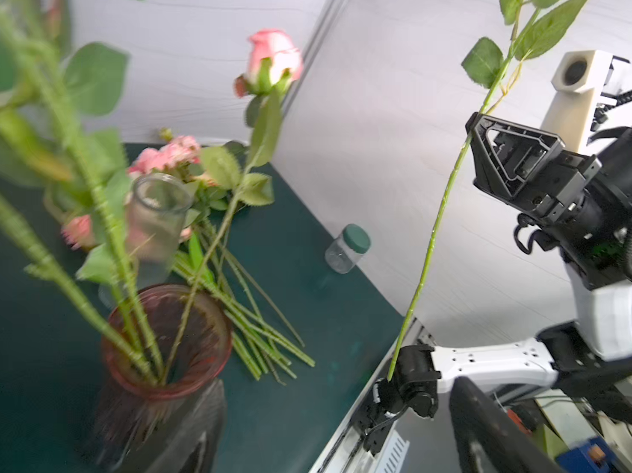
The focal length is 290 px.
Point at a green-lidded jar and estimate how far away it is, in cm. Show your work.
Pixel: (347, 252)
Edges: (332, 268), (364, 229)
Size in the image = sqrt((364 - 332)^2 + (268 - 229)^2) = 50 px
Real size ≈ 12.9 cm
Distance from the camera = focal length * real size / size in the image = 290 * 12.9 / 50 = 74.8 cm
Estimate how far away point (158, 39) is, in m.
0.557
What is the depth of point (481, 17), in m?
0.623
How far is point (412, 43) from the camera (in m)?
0.713
